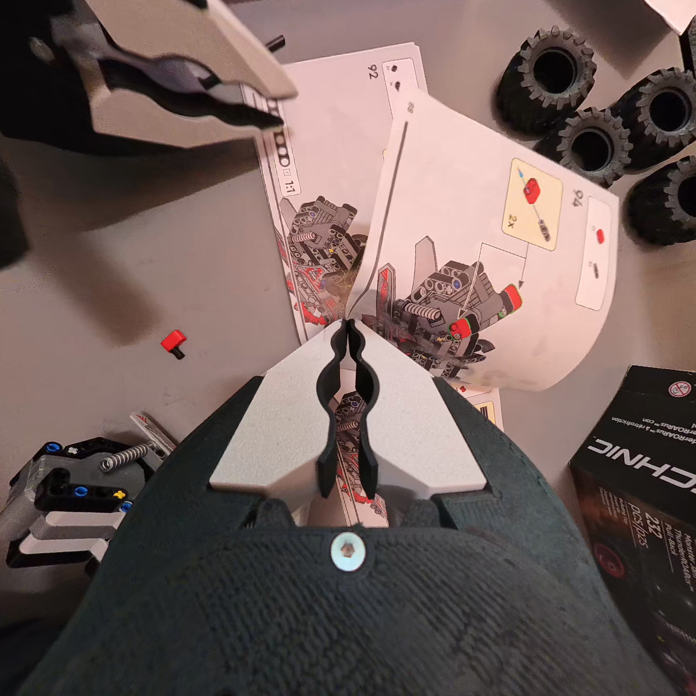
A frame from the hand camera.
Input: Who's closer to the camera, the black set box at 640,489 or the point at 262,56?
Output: the point at 262,56
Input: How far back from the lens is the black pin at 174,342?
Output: 0.200 m
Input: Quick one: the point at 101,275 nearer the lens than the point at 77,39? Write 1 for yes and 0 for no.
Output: 0
